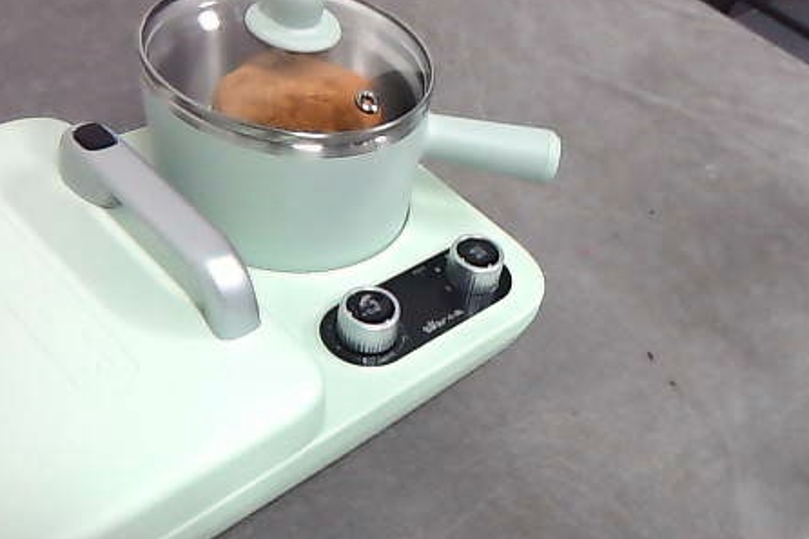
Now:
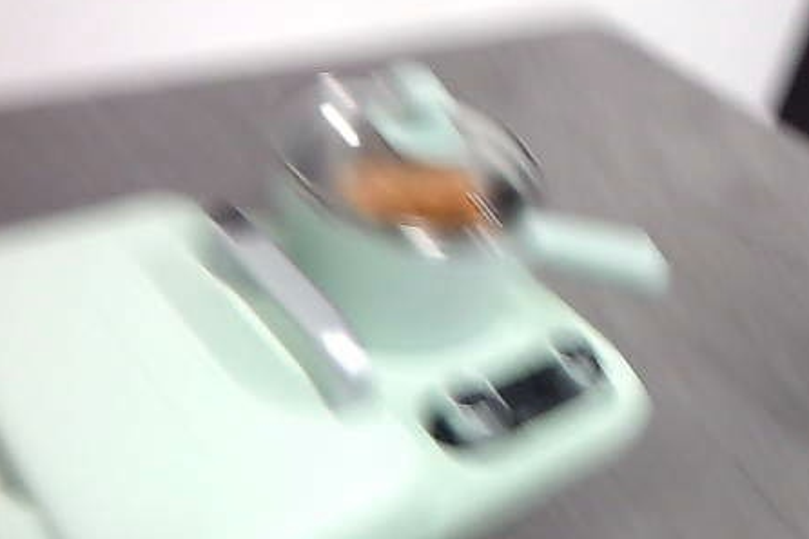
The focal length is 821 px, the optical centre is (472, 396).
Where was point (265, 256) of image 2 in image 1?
[138, 179]
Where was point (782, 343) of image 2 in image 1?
[692, 228]
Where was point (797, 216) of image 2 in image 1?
[709, 95]
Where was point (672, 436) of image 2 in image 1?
[581, 329]
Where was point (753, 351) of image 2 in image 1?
[663, 237]
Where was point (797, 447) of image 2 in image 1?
[704, 330]
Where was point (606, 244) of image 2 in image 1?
[498, 138]
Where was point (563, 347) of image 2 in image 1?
[461, 248]
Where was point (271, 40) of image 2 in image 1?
out of view
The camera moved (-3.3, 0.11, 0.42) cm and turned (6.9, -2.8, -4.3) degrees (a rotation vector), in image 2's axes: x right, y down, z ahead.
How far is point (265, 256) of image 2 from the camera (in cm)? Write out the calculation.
Match in image 1: (138, 179)
Lens distortion: small
Without the rotation = (138, 179) rotated by (-6.9, 2.8, 4.3) degrees = (204, 263)
Parallax in x = 204 - 265 = -61 px
Pixels from centre = 204 - 472 = -268 px
Depth = (focal length · move right - pixels from centre · move ahead) / parallax = (821 · (-3.3) - (-268) · 0.42) / (-61) = (-2709.3 - (-112.56)) / (-61) = -2596.74 / (-61) = 42.6 cm
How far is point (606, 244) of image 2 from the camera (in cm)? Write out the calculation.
Match in image 1: (498, 138)
Lens distortion: small
Without the rotation = (498, 138) rotated by (-6.9, 2.8, 4.3) degrees = (552, 247)
Parallax in x = 552 - 606 = -54 px
Pixels from centre = 552 - 472 = 80 px
Depth = (focal length · move right - pixels from centre · move ahead) / parallax = (821 · (-3.3) - 80 · 0.42) / (-54) = (-2709.3 - 33.6) / (-54) = -2742.9 / (-54) = 50.8 cm
